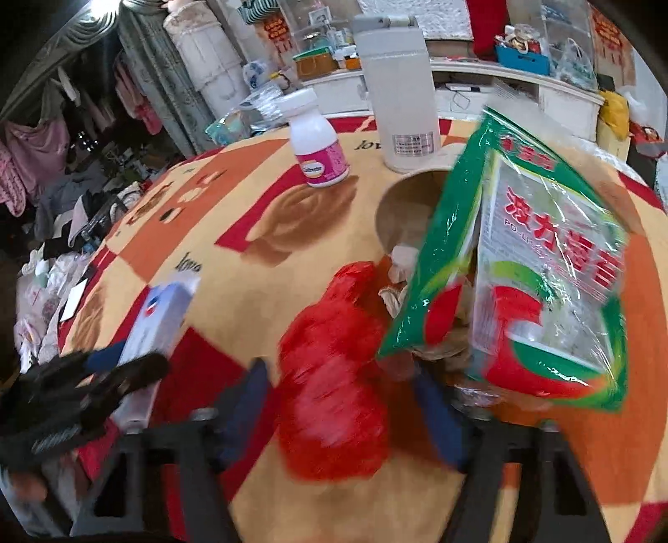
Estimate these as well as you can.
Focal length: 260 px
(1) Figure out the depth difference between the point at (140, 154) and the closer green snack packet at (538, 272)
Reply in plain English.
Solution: Depth difference is 2.016 m.
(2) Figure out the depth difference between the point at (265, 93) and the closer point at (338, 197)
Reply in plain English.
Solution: Depth difference is 1.224 m.
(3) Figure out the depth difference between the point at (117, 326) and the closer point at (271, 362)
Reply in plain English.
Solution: Depth difference is 0.089 m.
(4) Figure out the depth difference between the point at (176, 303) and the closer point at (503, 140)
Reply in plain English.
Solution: Depth difference is 0.080 m.
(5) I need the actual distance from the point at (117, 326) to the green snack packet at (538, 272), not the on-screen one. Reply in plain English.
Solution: About 0.405 m.
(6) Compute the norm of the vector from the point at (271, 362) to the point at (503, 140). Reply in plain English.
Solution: Somewhere around 0.173 m.
